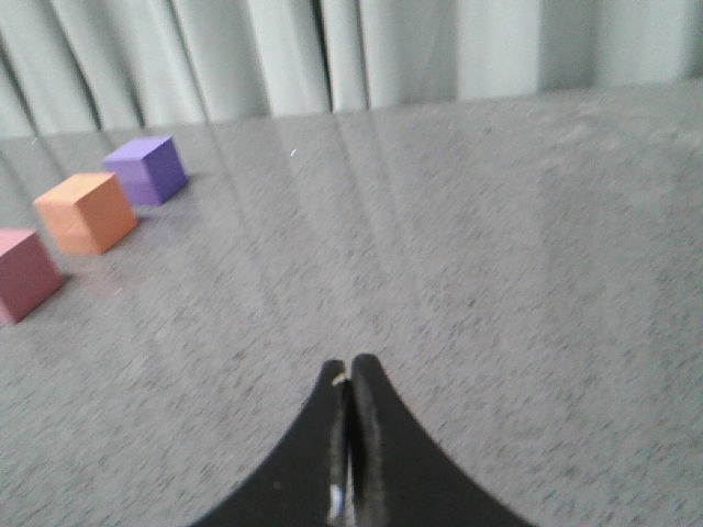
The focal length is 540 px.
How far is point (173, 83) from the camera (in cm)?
87.3
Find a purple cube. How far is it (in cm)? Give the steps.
Location: (147, 167)
Opposite edges: (130, 142), (169, 196)
Span in the image = sqrt((169 - 130)^2 + (196 - 142)^2) = 67 px
True span: about 8.5 cm
Distance = focal length * true span / span in the image = 540 * 8.5 / 67 = 68.5 cm
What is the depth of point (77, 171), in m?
0.856
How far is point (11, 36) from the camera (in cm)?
90.2
